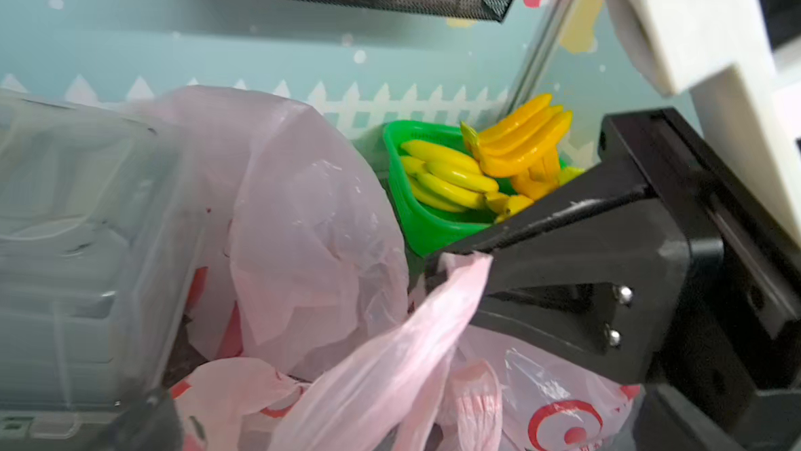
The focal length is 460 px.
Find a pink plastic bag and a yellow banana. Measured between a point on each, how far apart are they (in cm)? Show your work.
Pink plastic bag: at (299, 281), depth ≈ 38.2 cm
Yellow banana: at (534, 103), depth ≈ 84.2 cm
Offset across the image ≈ 39.2 cm
Depth offset = 84.2 - 38.2 = 46.0 cm
Straight-line distance = sqrt(offset across the image^2 + depth offset^2) = sqrt(39.2^2 + 46.0^2) = 60.4 cm
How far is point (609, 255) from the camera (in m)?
0.134
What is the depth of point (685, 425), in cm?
8.0
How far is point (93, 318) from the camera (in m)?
0.273
